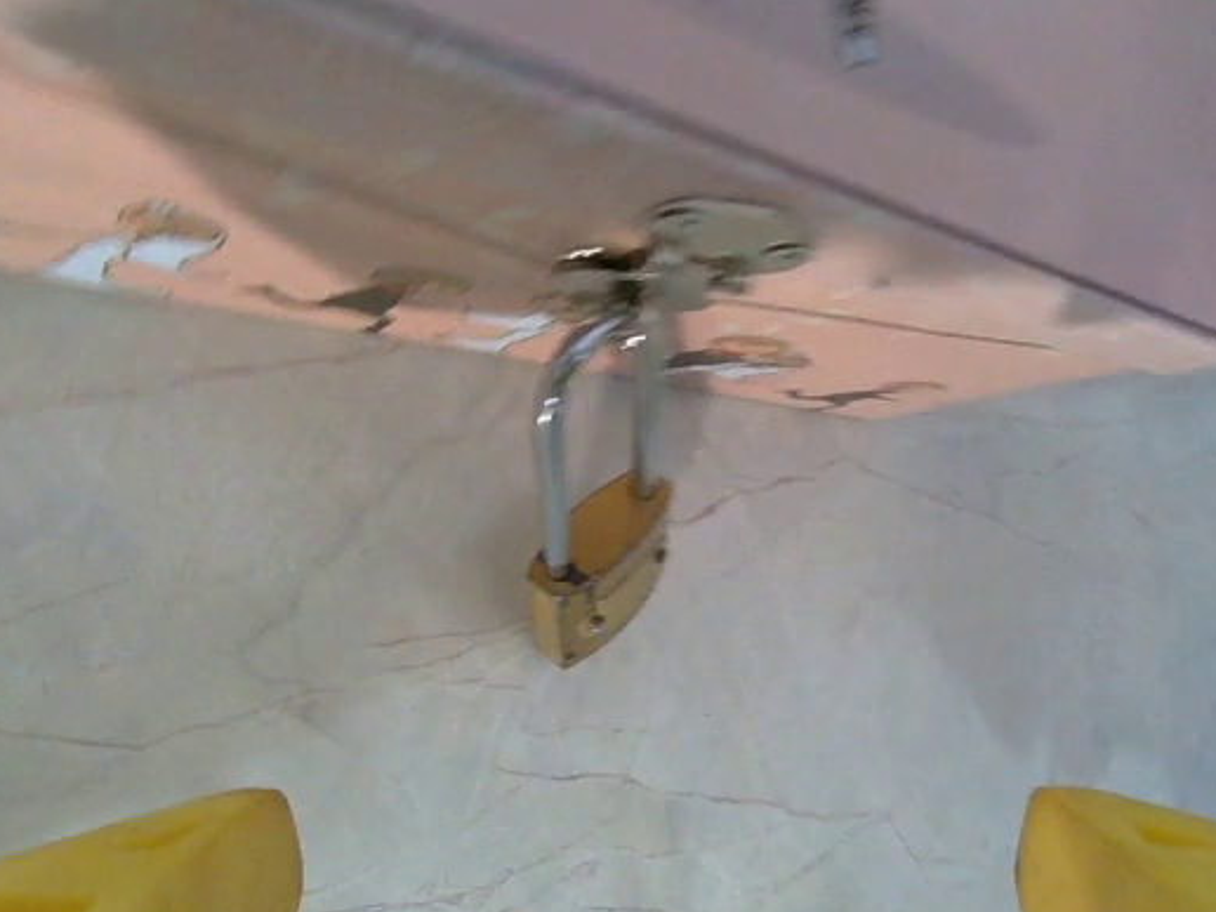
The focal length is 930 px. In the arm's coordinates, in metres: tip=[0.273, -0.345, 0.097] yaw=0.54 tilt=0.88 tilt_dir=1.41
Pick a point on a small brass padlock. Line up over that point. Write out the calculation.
Small brass padlock: pixel (597, 583)
Where the gripper would land: (376, 771)
Gap right in the image ≈ 0.025 m
Gap up in the image ≈ 0.030 m
Image right, in the arm's axes = (cos(yaw), sin(yaw)) = (cos(0.54), sin(0.54)) = (0.858, 0.514)
Image up, in the arm's axes = (-sin(yaw), cos(yaw)) = (-0.514, 0.858)
Move = gap right · image right + gap up · image up = 0.025 · (0.858, 0.514) + 0.030 · (-0.514, 0.858) = (0.006, 0.039) m
New position = tip + move = (0.273, -0.345) + (0.006, 0.039) = (0.279, -0.306) m
Length of the move = √(0.006² + 0.039²) = 0.039 m
Lined up before the move (within 0.02 m)? 0.039 ≥ 0.02, so no
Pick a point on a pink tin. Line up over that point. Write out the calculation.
Pink tin: pixel (1042, 90)
Where the gripper would land: (376, 771)
Gap right in the image ≈ 0.054 m
Gap up in the image ≈ 0.096 m
Image right, in the arm's axes = (cos(yaw), sin(yaw)) = (cos(0.54), sin(0.54)) = (0.858, 0.514)
Image up, in the arm's axes = (-sin(yaw), cos(yaw)) = (-0.514, 0.858)
Move = gap right · image right + gap up · image up = 0.054 · (0.858, 0.514) + 0.096 · (-0.514, 0.858) = (-0.003, 0.110) m
New position = tip + move = (0.273, -0.345) + (-0.003, 0.110) = (0.270, -0.235) m
Length of the move = √((-0.003)² + 0.110²) = 0.110 m
Lined up before the move (within 0.02 m)? 0.110 ≥ 0.02, so no
